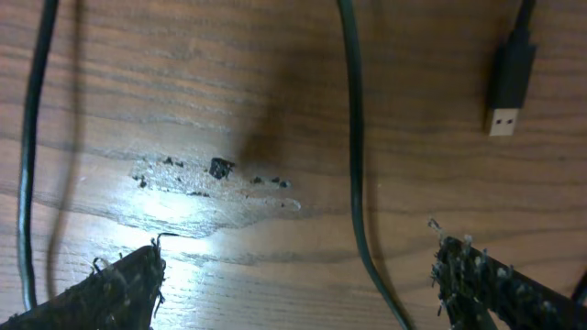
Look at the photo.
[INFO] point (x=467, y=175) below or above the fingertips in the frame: above
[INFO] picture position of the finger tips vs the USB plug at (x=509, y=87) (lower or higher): lower
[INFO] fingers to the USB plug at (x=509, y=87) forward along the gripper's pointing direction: 6 cm
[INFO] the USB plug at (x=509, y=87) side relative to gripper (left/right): right
